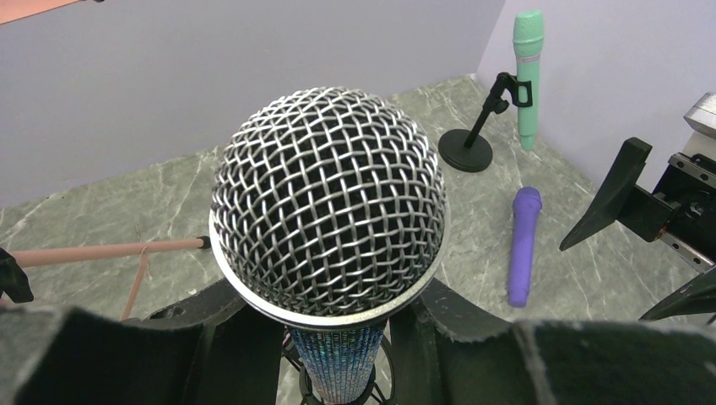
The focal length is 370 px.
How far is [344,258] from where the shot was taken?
0.233 feet

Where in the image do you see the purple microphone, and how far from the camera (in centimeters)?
[523,245], 60.4 centimeters

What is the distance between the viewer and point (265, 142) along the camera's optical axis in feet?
0.244

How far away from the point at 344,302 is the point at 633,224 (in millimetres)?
419

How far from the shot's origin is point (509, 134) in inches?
32.51

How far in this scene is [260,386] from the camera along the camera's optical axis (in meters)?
0.084

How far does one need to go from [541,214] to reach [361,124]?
71.0cm

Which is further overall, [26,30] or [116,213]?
[116,213]

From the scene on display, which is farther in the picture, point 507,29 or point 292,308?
point 507,29

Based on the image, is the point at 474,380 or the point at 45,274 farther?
the point at 45,274

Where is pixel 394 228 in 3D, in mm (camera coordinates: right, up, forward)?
(8, -5, 73)

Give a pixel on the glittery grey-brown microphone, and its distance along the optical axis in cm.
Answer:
(329,203), 7.0 cm

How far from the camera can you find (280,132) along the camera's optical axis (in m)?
0.074

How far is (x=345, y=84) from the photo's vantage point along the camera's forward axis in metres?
0.766

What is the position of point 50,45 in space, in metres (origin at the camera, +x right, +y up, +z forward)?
(-0.391, 0.204, 0.460)

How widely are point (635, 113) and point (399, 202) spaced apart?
32.51 inches

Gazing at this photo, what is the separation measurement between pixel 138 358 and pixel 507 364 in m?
0.041

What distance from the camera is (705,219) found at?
0.319 m

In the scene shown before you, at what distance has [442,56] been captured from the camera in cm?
86.0
